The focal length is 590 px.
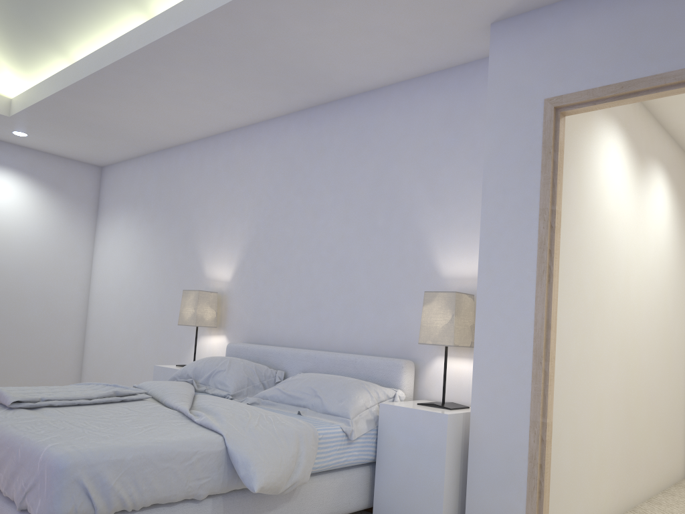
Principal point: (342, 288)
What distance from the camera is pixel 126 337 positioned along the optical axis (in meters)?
5.57

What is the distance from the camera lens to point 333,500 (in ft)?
9.17

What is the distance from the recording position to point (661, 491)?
13.4ft

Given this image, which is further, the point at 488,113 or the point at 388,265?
the point at 388,265

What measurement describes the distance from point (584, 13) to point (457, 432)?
196cm

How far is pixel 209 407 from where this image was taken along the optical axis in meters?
2.74

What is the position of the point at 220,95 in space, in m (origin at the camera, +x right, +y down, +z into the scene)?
(-0.84, -1.33, 4.06)

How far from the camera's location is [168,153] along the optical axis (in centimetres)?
538

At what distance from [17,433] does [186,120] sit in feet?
10.2

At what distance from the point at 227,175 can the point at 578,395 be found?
3130mm

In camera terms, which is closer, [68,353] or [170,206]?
[170,206]

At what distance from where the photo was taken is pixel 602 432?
3190 millimetres

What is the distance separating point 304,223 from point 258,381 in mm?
1133

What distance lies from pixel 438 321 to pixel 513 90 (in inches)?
45.7

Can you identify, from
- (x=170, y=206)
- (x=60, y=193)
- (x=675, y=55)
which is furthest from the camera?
(x=60, y=193)

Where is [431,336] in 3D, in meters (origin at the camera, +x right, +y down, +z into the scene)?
(0.45, 0.24, 2.99)

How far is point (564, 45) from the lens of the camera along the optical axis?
2.65 m

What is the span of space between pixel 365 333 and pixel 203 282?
177 centimetres

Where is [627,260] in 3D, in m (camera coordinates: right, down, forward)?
(1.69, -0.17, 3.51)

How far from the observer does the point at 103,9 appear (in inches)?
144

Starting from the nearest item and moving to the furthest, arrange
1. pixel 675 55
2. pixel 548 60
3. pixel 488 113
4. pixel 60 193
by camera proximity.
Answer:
pixel 675 55, pixel 548 60, pixel 488 113, pixel 60 193

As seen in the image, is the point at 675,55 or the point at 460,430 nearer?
the point at 675,55

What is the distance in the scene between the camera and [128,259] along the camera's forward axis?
5691 millimetres
